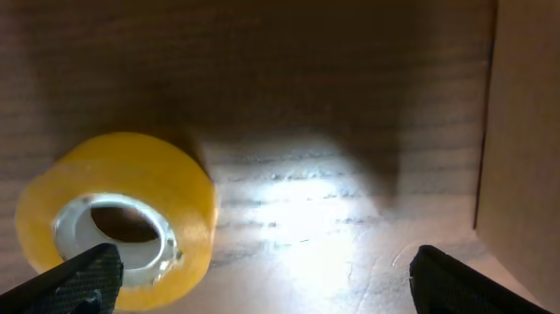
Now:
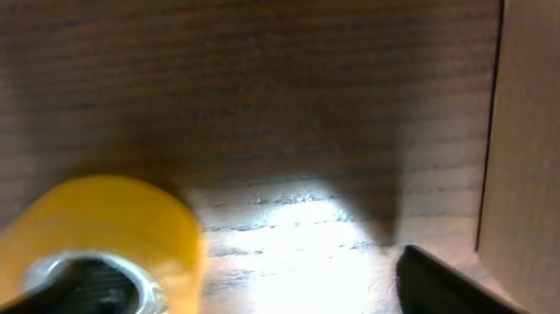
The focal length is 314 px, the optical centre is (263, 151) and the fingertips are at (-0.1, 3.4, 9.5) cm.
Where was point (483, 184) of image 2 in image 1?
[480, 165]
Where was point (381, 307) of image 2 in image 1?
[385, 280]
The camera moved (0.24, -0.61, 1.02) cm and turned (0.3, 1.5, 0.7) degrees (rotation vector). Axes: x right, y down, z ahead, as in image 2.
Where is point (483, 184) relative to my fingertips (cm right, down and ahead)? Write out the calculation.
In image 1: (480, 165)
Lens distortion: small
Corrected for the turn = (480, 165) rotated by (-0.3, -1.5, -0.7) degrees = (468, 164)
Parallax in y = 164 - 184 = -20 px
Pixels from centre = 164 - 151 = 13 px
Depth = (focal length * move down - pixels from centre * move ahead) / parallax = (314 * (-0.61) - 13 * 1.02) / (-20) = (-191.54 - 13.26) / (-20) = -204.8 / (-20) = 10.2 cm
Right of the camera = (x - centre x) * depth / focal length = (483 - 263) * 10.2 / 314 = 7.1 cm
Down from the camera = (y - centre y) * depth / focal length = (184 - 151) * 10.2 / 314 = 1.1 cm
Offset = (right, down, depth) - fingertips = (7.1, 1.1, 10.2) - (-0.1, 3.4, 9.5) = (7.2, -2.3, 0.7) cm
Would closing now pinch that exact spot? no
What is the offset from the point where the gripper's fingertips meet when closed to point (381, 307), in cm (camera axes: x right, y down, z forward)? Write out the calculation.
In image 1: (385, 280)
Lens distortion: small
Corrected for the turn = (385, 280) rotated by (-0.3, -1.5, -0.7) degrees = (377, 279)
Parallax in y = 279 - 307 = -28 px
Pixels from centre = 279 - 151 = 128 px
Depth = (focal length * move down - pixels from centre * move ahead) / parallax = (314 * (-0.61) - 128 * 1.02) / (-28) = (-191.54 - 130.56) / (-28) = -322.1 / (-28) = 11.5 cm
Right of the camera = (x - centre x) * depth / focal length = (381 - 263) * 11.5 / 314 = 4.3 cm
Down from the camera = (y - centre y) * depth / focal length = (307 - 151) * 11.5 / 314 = 5.7 cm
Offset = (right, down, depth) - fingertips = (4.3, 5.7, 11.5) - (-0.1, 3.4, 9.5) = (4.4, 2.3, 2.0) cm
Would closing now pinch that exact spot? no
